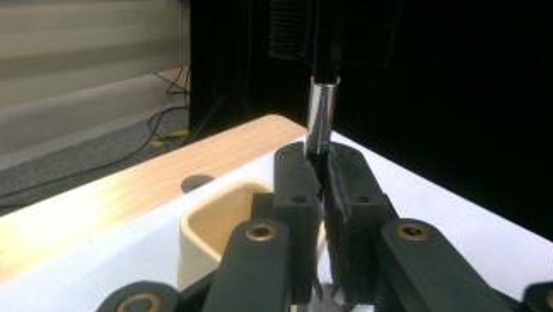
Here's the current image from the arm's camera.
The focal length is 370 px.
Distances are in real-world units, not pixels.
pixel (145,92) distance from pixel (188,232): 71.1 in
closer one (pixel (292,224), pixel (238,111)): Pixel (292,224)
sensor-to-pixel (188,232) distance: 9.1 in
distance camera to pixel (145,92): 74.4 in
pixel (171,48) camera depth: 66.0 in
